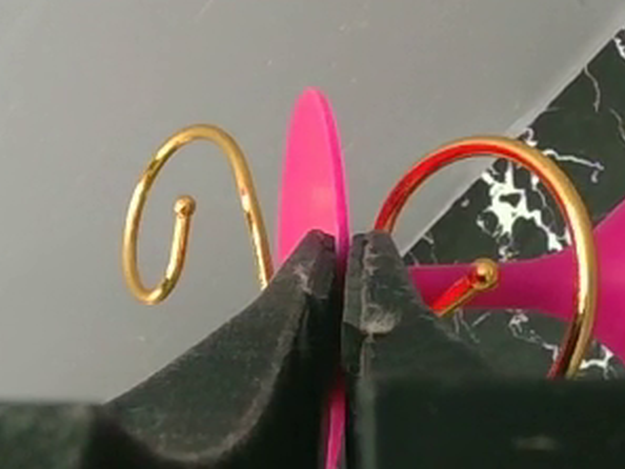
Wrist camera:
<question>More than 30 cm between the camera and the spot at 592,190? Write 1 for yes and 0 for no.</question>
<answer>1</answer>
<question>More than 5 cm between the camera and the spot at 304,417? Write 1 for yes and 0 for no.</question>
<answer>1</answer>
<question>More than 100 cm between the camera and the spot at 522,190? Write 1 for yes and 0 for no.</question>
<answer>0</answer>
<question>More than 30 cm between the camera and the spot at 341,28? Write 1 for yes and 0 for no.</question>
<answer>1</answer>
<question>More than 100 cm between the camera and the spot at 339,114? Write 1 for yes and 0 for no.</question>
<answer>0</answer>
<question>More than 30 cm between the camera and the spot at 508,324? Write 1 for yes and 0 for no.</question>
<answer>1</answer>
